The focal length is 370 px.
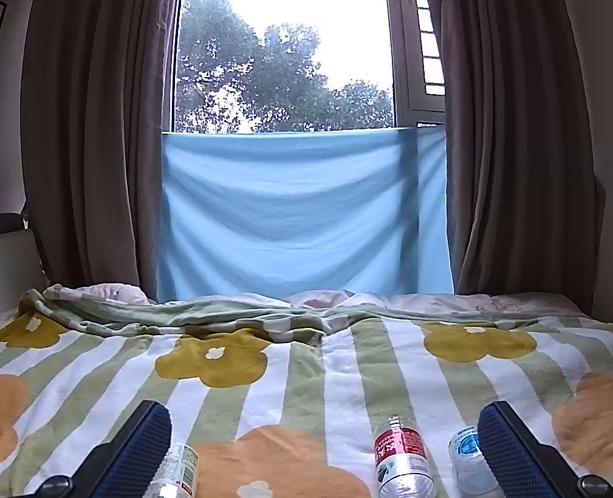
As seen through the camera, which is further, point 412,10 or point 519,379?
point 412,10

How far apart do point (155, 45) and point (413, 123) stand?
38.05 inches

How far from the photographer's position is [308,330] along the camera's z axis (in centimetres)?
83.0

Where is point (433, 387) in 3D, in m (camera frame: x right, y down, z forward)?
(0.214, 0.230, 0.572)

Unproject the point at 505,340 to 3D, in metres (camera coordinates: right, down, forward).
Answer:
(0.407, 0.177, 0.672)

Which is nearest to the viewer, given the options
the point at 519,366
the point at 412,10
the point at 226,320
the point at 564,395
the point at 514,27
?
the point at 564,395

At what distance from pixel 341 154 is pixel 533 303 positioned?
32.47 inches

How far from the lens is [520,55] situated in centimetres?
102.6

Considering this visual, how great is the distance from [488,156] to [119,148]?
118.7 cm

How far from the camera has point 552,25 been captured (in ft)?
3.284

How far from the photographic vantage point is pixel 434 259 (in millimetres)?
1326

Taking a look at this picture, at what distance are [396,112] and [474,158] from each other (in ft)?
1.139

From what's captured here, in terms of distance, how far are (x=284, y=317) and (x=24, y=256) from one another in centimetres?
100.0

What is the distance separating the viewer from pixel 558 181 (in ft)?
3.568

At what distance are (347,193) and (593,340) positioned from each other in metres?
0.939

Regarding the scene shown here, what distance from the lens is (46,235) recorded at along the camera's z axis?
115.0 centimetres

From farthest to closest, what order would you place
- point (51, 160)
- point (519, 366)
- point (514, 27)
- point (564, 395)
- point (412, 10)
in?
point (412, 10), point (51, 160), point (514, 27), point (519, 366), point (564, 395)

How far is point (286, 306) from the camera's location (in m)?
0.961

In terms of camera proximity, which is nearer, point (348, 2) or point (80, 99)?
point (80, 99)

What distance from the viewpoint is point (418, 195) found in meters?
1.322

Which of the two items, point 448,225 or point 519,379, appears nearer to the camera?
point 519,379

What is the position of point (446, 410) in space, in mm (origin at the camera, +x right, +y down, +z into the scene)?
(221, 250, 521)

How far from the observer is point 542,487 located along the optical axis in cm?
6.1
